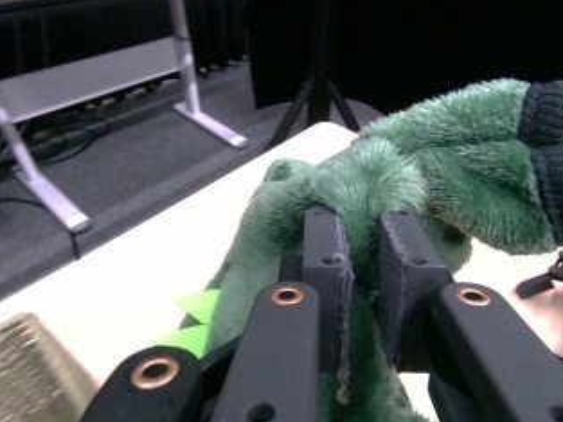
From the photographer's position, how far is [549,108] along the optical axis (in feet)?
0.297

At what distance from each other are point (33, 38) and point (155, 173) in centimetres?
67.8

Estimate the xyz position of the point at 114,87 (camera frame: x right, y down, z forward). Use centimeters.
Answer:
(-69.8, -52.3, 171.6)

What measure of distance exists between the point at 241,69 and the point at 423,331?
256.6cm

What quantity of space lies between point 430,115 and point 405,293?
0.196ft

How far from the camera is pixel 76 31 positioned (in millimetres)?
1702

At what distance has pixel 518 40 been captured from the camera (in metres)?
1.029

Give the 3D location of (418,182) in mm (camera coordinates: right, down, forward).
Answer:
(39, -8, 108)

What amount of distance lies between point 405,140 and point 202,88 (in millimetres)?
2308

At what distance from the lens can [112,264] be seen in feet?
1.601

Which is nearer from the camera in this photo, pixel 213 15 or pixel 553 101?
pixel 553 101

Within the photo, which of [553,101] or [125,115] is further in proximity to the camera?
[125,115]

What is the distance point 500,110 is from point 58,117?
2179mm

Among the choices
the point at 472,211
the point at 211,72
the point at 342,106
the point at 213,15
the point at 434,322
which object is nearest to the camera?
the point at 434,322

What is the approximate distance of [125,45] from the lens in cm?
186.3

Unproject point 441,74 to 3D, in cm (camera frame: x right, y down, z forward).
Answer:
(55.0, -47.0, 128.8)

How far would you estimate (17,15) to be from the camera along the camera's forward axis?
1.194m

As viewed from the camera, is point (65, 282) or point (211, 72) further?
point (211, 72)

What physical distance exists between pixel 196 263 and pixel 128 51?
1486mm

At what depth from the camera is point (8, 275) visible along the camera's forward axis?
4.340ft

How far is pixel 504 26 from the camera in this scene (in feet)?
3.428

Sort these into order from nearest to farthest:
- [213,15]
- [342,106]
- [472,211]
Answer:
1. [472,211]
2. [342,106]
3. [213,15]

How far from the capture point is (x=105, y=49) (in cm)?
181.6
